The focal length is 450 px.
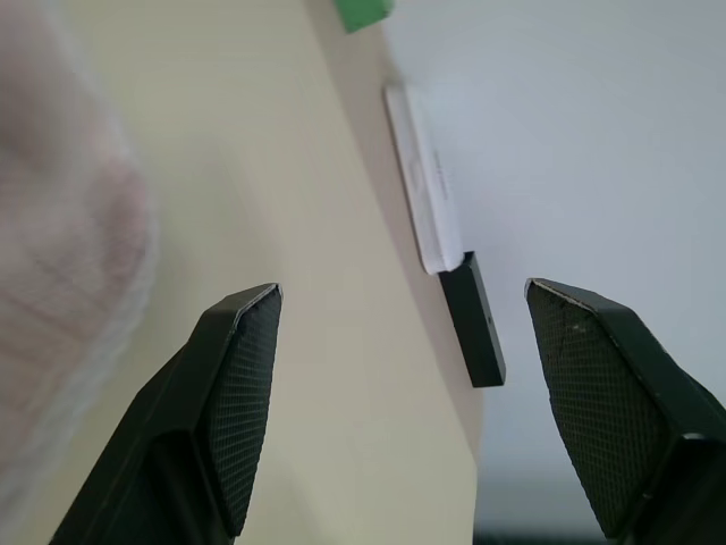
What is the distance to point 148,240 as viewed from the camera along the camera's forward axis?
131 mm

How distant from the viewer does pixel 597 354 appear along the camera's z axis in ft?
0.237

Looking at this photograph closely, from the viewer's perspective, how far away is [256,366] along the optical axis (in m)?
0.082

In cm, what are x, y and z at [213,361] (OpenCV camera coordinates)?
(-2.1, 1.3, 6.6)

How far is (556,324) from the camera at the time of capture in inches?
3.44

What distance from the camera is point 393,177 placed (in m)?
0.449

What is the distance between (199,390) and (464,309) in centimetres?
50.0

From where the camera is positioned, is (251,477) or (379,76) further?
(379,76)

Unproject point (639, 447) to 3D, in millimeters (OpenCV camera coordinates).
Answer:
(39, 25, 62)

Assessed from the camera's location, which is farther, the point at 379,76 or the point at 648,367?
the point at 379,76

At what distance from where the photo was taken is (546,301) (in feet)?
0.306

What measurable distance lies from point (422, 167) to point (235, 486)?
0.412 meters

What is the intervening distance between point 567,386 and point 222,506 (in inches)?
2.45

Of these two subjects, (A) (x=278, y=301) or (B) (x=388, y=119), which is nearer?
(A) (x=278, y=301)

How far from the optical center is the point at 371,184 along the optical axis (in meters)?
0.387

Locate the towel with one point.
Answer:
(58,228)

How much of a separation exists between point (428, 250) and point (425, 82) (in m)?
0.199

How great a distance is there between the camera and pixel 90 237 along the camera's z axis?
115 mm
